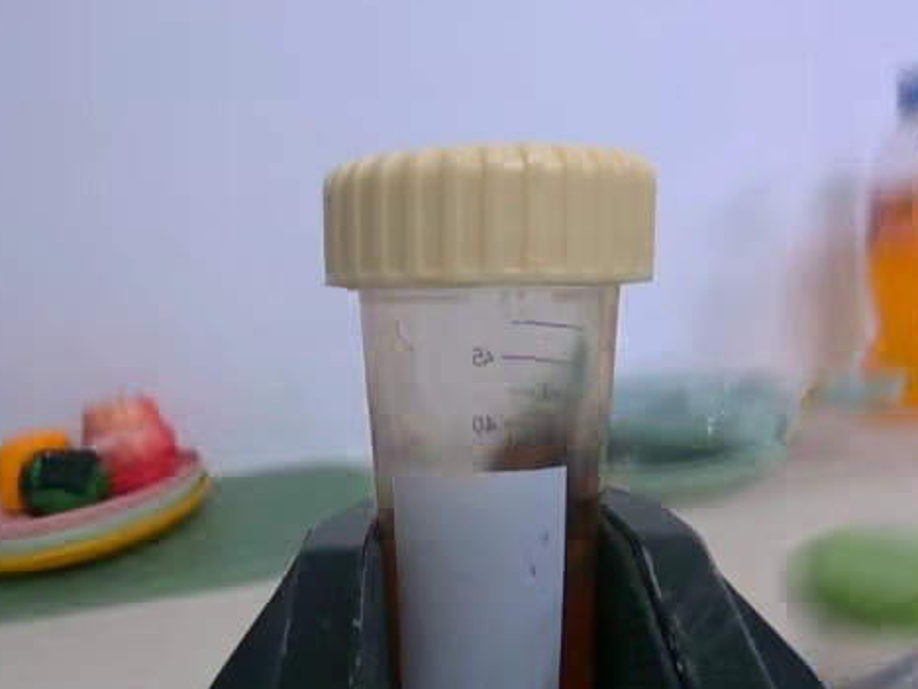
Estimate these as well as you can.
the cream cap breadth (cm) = 1.2
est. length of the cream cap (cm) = 3.2
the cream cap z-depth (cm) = 6.9
